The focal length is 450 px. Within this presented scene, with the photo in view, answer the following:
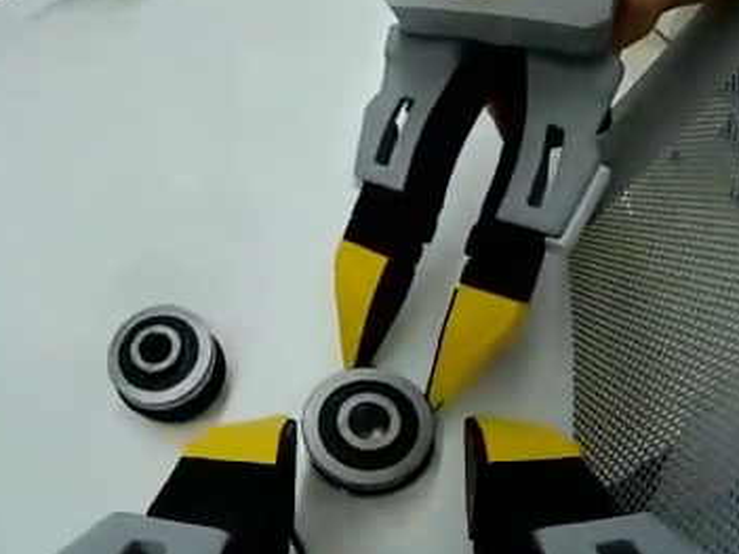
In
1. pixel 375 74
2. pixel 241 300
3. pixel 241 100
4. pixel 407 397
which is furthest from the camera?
pixel 375 74

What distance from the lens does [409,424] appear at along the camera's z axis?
135 mm

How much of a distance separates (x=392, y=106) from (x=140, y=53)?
33.1cm

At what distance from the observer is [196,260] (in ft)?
0.639

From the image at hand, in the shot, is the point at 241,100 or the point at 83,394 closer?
the point at 83,394

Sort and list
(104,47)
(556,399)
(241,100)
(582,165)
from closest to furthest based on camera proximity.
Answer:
(582,165) < (556,399) < (241,100) < (104,47)

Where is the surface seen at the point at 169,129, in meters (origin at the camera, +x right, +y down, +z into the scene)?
(-0.133, -0.092, 0.260)

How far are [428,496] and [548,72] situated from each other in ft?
0.472

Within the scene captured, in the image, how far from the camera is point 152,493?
129 mm

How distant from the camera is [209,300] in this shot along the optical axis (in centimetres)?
18.2

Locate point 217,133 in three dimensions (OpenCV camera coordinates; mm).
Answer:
(-97, -87, 259)

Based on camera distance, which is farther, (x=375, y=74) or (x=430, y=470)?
(x=375, y=74)

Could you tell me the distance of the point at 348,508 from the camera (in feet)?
0.439

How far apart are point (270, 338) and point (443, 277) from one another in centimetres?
8.0

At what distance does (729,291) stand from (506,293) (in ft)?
0.384

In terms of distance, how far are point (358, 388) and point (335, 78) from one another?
25.0 cm

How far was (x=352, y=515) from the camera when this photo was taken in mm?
132

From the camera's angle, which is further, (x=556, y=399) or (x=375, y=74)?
(x=375, y=74)

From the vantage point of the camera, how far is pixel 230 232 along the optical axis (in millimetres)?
207

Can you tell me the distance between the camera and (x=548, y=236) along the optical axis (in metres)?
0.125

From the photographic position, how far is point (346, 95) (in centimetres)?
29.5

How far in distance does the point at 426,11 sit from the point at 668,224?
16.3cm

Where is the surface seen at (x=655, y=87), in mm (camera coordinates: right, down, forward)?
(166, -106, 202)
